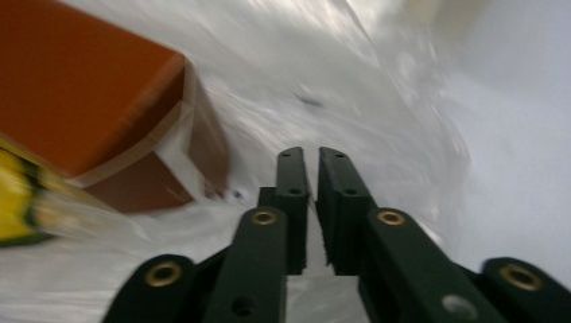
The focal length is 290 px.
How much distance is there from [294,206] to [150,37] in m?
0.157

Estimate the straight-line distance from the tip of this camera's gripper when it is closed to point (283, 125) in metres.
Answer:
0.039

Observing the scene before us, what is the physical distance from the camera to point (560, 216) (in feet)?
0.387

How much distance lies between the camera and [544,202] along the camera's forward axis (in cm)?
12.0

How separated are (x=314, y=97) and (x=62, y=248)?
0.403ft

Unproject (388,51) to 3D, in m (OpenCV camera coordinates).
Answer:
(0.056, -0.060, 0.159)

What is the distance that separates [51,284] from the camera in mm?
99

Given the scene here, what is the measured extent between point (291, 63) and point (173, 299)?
0.135m

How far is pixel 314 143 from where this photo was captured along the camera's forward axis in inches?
5.09

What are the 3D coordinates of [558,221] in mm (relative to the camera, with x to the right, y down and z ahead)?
(110, 24, 117)

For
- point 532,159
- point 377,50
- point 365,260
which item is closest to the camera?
point 365,260

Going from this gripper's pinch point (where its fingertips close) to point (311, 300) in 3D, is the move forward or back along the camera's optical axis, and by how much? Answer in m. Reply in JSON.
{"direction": "back", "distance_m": 0.021}

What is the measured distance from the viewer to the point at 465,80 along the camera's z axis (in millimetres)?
150

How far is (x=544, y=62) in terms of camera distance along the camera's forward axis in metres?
0.153

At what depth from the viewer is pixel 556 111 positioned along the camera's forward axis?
0.458 feet

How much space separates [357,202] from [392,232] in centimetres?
1.2

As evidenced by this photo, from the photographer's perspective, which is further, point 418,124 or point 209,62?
point 209,62

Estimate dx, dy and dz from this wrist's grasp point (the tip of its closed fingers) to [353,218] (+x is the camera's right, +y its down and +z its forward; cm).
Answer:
(0.9, 0.8, -3.8)

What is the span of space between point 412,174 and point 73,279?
0.136m

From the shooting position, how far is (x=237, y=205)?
0.113m

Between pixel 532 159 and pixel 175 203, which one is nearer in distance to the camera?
pixel 175 203

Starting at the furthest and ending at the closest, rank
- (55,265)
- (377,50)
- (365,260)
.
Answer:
1. (377,50)
2. (55,265)
3. (365,260)

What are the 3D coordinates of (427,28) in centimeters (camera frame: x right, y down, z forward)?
(8.1, -7.5, 16.5)

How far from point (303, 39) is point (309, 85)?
0.033 m

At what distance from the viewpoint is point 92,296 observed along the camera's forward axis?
0.096 m

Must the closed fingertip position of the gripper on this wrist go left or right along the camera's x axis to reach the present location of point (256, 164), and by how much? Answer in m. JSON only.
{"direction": "left", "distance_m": 0.021}

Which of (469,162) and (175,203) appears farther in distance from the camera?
(469,162)
